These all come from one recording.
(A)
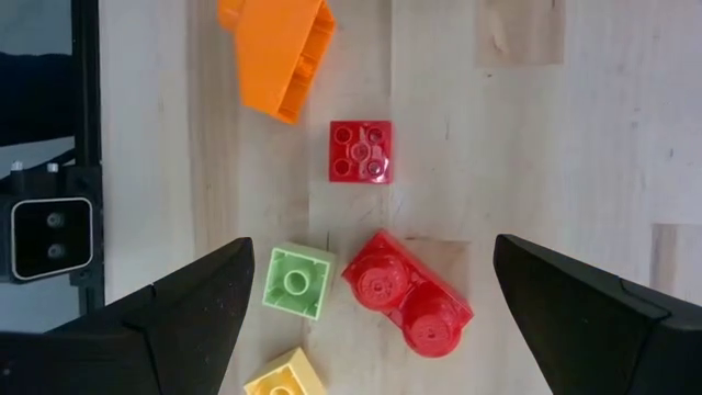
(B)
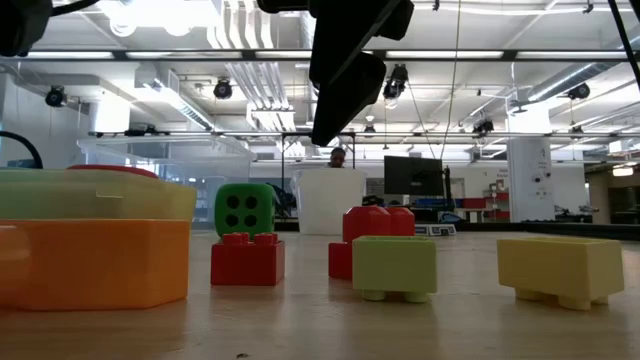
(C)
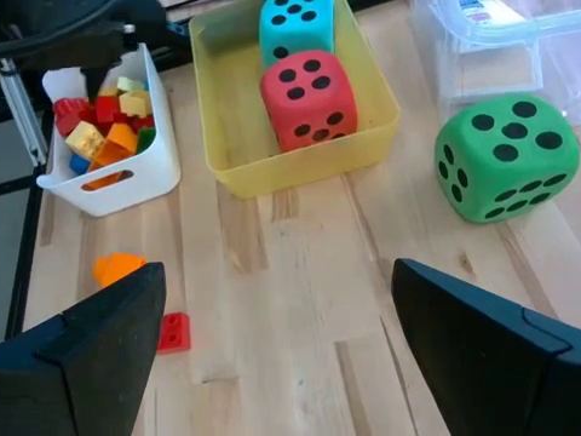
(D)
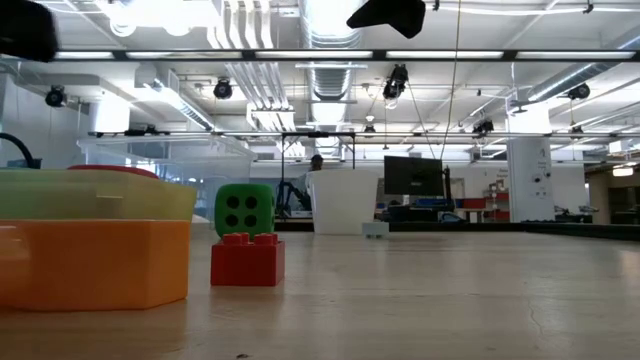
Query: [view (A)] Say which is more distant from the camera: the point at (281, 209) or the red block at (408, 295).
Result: It's the point at (281, 209).
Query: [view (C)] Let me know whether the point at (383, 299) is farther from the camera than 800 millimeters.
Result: No
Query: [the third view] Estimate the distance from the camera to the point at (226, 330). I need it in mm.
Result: Somewhere near 362 millimeters.
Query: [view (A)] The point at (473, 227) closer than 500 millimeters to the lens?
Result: Yes
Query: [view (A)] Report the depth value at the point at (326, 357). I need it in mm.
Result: Looks like 208 millimeters.
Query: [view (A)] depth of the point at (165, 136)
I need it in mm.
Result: That's 221 millimeters.
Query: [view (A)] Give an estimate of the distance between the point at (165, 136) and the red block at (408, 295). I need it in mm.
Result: Somewhere around 173 millimeters.
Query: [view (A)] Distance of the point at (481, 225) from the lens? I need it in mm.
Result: It's 189 millimeters away.
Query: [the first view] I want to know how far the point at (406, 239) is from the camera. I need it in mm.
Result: The camera is 197 millimeters from the point at (406, 239).
